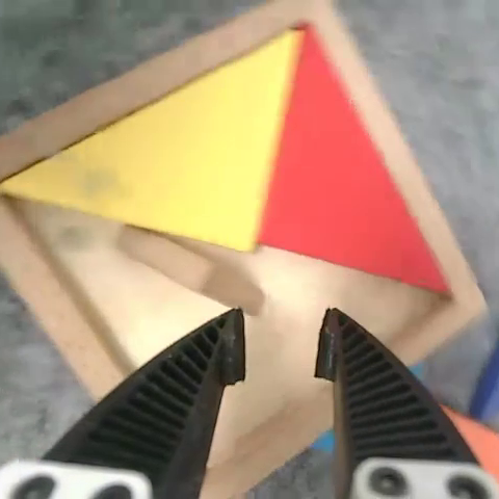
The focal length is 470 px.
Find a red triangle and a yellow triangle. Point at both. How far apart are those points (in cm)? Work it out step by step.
Red triangle: at (336, 199), depth ≈ 14.8 cm
Yellow triangle: at (176, 156), depth ≈ 13.4 cm
Offset in the image plane ≈ 4.9 cm
Depth offset = 14.8 − 13.4 = 1.4 cm
Straight-line distance = √(offset in the image plane² + depth offset²) = √(4.9² + 1.4²) = 5.1 cm
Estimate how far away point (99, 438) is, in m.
0.08
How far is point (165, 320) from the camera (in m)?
0.14
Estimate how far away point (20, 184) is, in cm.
12.4
